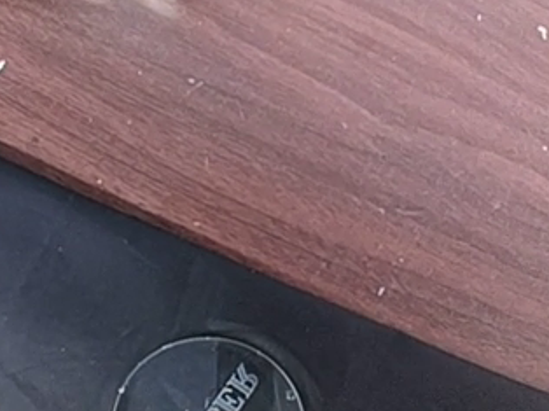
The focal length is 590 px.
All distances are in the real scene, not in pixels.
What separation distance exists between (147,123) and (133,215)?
0.033 metres

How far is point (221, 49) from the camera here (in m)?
0.212

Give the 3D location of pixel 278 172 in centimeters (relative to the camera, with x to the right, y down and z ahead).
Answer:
(0.1, -1.1, 20.4)

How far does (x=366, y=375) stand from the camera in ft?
0.620

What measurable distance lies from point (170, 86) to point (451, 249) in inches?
4.57

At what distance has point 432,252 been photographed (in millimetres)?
206

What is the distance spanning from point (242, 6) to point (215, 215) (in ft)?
0.268

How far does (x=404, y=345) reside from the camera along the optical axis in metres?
0.194

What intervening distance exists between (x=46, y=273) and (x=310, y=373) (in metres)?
0.090

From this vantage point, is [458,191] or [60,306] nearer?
[60,306]

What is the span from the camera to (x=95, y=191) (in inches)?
7.68

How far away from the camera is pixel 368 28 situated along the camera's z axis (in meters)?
0.223

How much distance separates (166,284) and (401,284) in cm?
7.9

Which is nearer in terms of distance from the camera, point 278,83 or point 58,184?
point 58,184

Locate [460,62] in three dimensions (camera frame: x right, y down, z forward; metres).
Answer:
(0.075, -0.056, 0.225)

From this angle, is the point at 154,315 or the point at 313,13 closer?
the point at 154,315

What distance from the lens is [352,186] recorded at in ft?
0.679

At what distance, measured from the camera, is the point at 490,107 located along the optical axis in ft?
0.730

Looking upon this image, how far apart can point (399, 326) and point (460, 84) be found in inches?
3.76

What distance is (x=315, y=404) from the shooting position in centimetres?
18.4

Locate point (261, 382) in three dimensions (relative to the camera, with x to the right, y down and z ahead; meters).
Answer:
(-0.003, 0.056, 0.182)
